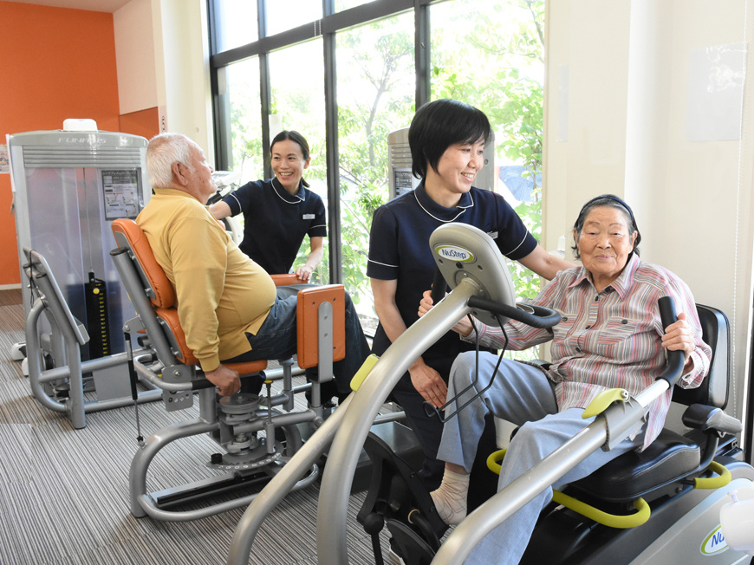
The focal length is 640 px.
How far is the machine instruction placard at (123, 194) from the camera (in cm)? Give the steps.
Edges: (120, 169), (120, 217)
Real size ≈ 30.1 cm
Apparent size = 217 - 169 = 48 px
Depth = focal length × real size / apparent size = 640 × 30.1 / 48 = 401.3 cm
